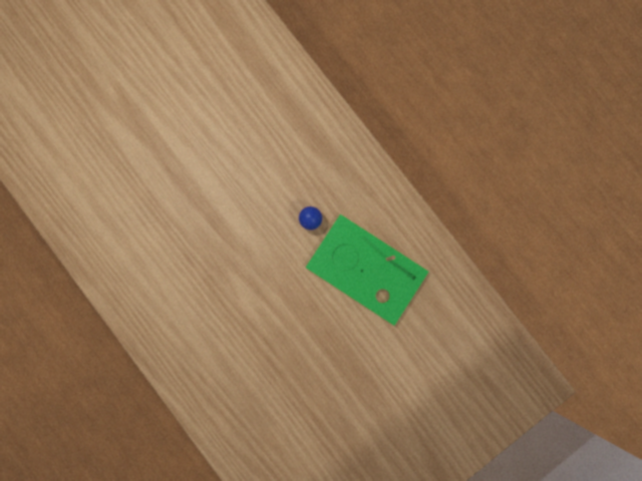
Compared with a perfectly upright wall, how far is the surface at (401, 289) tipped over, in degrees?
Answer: 90
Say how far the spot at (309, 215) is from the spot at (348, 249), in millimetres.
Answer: 90
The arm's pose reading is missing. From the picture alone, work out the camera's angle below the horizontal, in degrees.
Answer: 86
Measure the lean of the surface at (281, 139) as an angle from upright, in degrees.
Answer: 90
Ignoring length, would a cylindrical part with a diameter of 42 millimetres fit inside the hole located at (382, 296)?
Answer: No.
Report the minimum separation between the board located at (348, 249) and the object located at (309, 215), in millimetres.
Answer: 19
